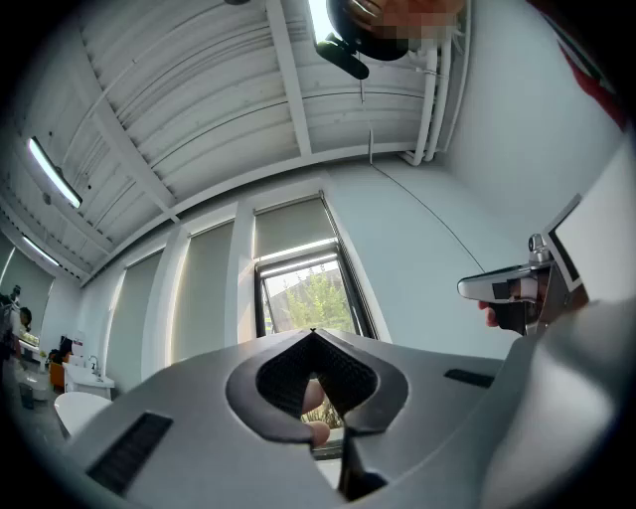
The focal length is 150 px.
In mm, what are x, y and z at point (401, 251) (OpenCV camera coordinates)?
(509, -30, 814)

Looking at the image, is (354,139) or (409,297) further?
(354,139)

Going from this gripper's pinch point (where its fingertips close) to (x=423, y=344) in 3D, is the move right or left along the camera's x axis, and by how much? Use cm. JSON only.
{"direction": "right", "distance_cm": 49.2}

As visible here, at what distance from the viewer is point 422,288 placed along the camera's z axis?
683 mm

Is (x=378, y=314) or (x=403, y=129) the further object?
(x=403, y=129)

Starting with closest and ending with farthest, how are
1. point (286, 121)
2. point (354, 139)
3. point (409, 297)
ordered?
point (409, 297), point (286, 121), point (354, 139)

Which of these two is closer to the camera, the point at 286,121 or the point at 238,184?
the point at 286,121

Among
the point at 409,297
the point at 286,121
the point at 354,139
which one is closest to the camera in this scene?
the point at 409,297

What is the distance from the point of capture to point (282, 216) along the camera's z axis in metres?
1.389

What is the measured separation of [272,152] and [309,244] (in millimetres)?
985

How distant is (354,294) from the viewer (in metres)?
0.963

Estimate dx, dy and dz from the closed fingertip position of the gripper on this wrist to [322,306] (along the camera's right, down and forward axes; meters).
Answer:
(0.046, 0.359, 1.073)

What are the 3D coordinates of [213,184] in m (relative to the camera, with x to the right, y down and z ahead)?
(-1.115, -0.782, 1.352)

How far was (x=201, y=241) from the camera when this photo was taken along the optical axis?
1.399 m

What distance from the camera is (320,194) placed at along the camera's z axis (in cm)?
142.4

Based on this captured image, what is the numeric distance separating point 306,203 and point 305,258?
60.9cm

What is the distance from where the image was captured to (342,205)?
3.533 feet

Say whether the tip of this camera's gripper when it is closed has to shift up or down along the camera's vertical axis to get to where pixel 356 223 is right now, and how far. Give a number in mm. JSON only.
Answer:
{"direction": "up", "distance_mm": 274}

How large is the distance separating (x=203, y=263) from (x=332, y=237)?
1.229 meters

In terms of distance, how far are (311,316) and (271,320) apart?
1.096 ft

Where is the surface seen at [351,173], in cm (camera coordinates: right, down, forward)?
(34.0, -79.4, 131.0)

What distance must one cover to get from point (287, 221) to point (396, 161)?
52.87 inches

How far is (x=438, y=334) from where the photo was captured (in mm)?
553

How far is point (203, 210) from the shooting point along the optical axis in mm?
1373

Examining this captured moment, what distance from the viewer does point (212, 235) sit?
1408 mm

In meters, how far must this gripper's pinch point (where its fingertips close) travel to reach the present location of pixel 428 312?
0.784

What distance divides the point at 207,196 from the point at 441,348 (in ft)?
7.029
